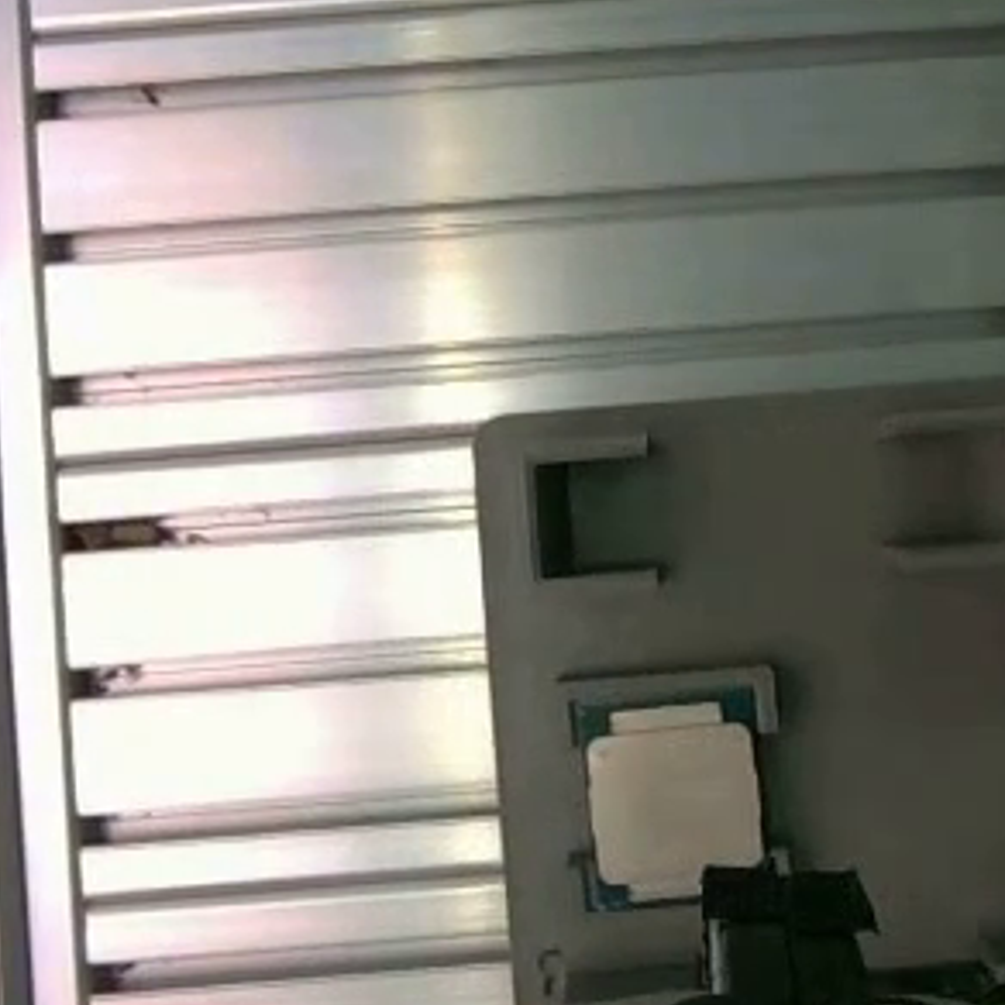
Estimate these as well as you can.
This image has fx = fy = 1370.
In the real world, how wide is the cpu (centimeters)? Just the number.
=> 4.4
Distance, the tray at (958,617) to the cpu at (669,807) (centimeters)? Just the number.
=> 9.2
